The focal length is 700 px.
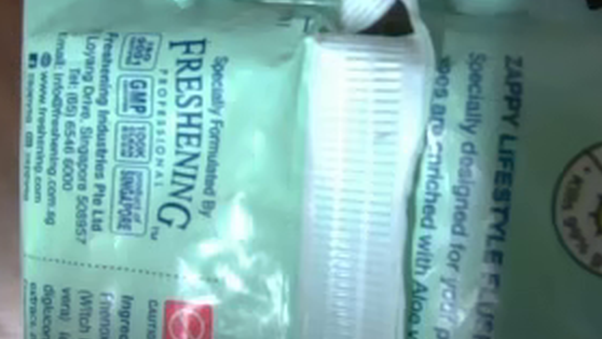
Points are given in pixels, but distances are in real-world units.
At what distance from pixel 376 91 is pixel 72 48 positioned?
1.27 inches

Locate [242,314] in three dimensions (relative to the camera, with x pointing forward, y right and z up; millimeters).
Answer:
(70, -6, -15)

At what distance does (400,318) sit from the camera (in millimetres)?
68

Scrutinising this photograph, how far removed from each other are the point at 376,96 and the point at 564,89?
1.8 cm

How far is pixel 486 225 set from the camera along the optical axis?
0.067m

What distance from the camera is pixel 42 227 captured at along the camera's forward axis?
0.241 feet

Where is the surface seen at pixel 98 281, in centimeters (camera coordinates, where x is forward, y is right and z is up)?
(7.2, -2.1, -1.2)

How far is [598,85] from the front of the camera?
6.7 centimetres

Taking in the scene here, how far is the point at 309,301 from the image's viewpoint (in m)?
0.069

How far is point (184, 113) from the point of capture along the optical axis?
2.79 inches

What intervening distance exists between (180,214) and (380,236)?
2.0cm

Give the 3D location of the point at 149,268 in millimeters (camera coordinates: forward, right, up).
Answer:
(71, -16, -10)

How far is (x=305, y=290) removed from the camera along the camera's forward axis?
69 millimetres

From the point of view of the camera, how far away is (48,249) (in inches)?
2.88

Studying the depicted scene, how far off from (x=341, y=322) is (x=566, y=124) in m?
0.029

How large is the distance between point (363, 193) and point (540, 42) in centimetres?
2.2

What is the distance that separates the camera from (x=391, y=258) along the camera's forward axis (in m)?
0.068
